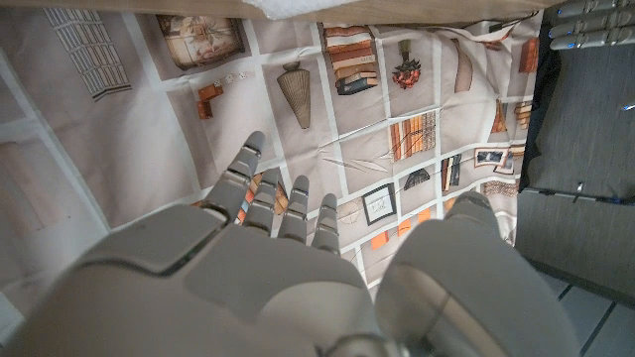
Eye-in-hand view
What's the depth of the backdrop at 130,130 in this frame? Answer in cm. No need to be exact.

41 cm

Which one is deeper in the image, point 486,82 or point 291,157?

Point 486,82

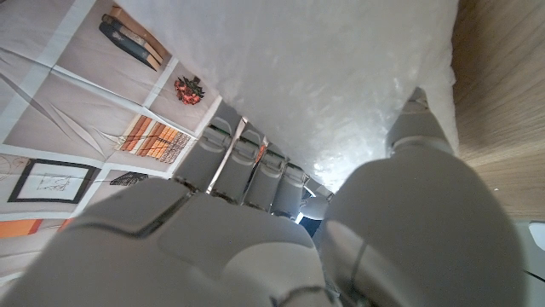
What's the depth of point 64,88 in this frame? Answer in cm. No need to be exact.

36 cm

Which one is deeper in the image, point 93,51 or point 54,220?

Point 54,220

